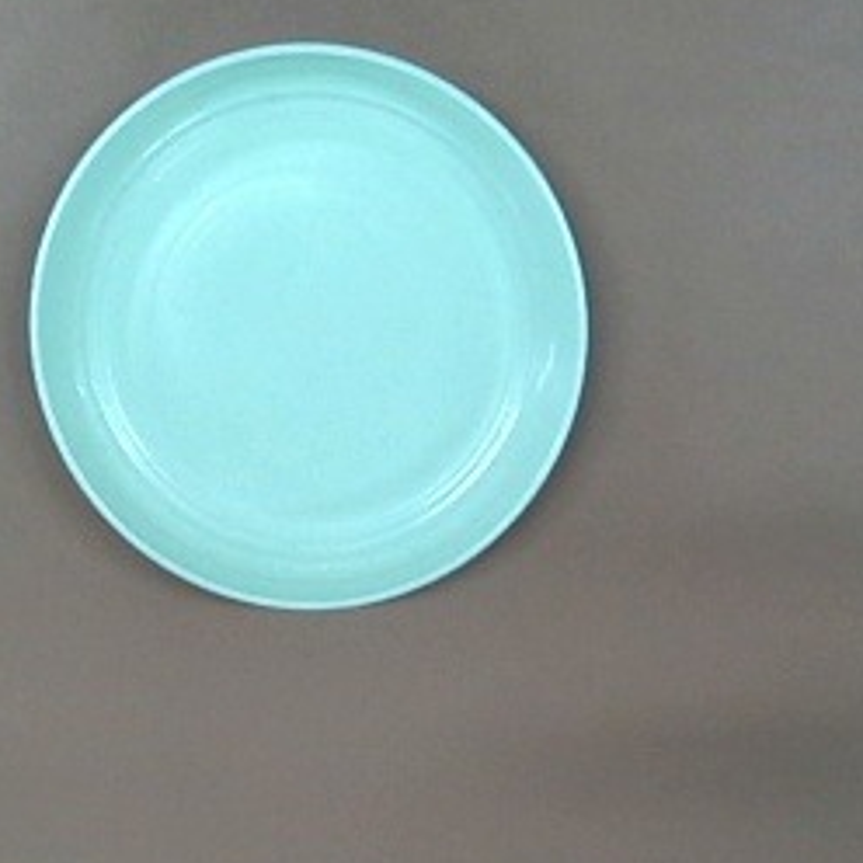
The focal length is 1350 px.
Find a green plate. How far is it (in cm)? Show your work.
Location: (311, 325)
Edge pixels: (307, 43), (307, 610)
Size in the image = 610 − 43 = 567 px
Real size ≈ 20.0 cm
Depth = focal length × real size / size in the image = 1350 × 20.0 / 567 = 47.6 cm
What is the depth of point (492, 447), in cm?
50.6
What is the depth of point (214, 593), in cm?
53.2
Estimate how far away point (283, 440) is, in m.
0.511
